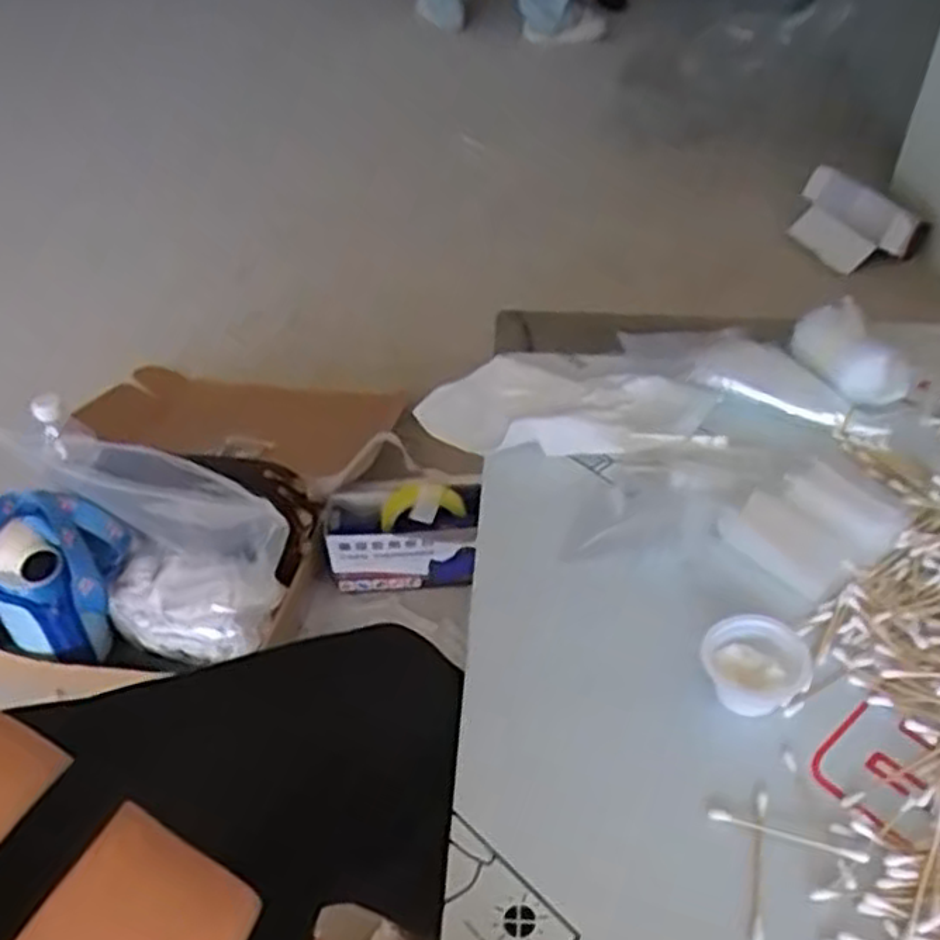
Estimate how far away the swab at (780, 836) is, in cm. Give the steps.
Edge pixels: (706, 811), (869, 859)
Actual size ≈ 7.9 cm
Size in the image = √((869 − 706)² + (859 − 811)²) = 170 px
Focal length ≈ 900 px
Depth = focal length × actual size / size in the image = 900 × 7.9 / 170 = 41.8 cm
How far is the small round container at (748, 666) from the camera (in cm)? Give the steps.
Edge pixels: (702, 666), (812, 666)
Actual size ≈ 5.8 cm
Size in the image = 812 − 702 = 110 px
Depth = focal length × actual size / size in the image = 900 × 5.8 / 110 = 47.5 cm
